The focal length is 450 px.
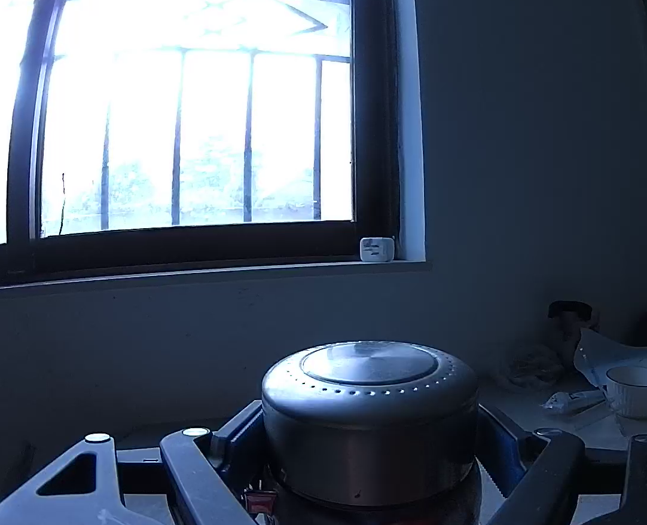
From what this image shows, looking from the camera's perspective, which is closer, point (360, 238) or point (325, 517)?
point (325, 517)

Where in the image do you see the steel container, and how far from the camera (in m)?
(369, 423), 0.091 m

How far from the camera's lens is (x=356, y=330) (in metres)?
0.79

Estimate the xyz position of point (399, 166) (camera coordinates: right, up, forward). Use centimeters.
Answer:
(15.6, 20.4, 91.3)

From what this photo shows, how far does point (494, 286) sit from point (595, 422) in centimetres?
36.4

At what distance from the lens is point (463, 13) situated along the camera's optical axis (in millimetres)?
844

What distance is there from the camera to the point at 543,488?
0.214 feet

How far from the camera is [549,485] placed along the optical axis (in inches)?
2.59

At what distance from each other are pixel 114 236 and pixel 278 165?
351 mm

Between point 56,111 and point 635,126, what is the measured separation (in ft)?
4.67

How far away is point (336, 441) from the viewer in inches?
3.63

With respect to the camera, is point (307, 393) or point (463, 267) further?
point (463, 267)

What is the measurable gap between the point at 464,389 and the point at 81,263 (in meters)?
0.82

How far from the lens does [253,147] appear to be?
87.0 cm

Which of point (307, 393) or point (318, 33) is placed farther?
point (318, 33)

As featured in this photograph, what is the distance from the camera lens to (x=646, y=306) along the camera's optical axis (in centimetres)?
103.7

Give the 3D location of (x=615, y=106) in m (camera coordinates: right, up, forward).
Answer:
(0.761, 0.451, 0.959)

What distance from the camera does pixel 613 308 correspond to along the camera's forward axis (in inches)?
38.81
